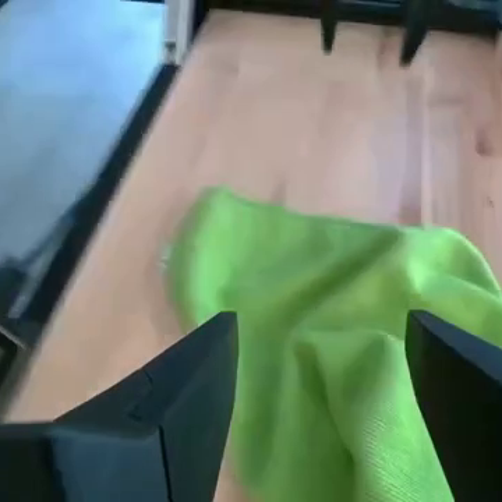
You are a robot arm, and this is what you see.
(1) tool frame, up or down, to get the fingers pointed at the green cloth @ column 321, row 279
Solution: down
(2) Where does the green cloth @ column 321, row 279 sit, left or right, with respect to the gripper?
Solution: right
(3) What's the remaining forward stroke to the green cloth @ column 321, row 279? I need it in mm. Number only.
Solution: 175
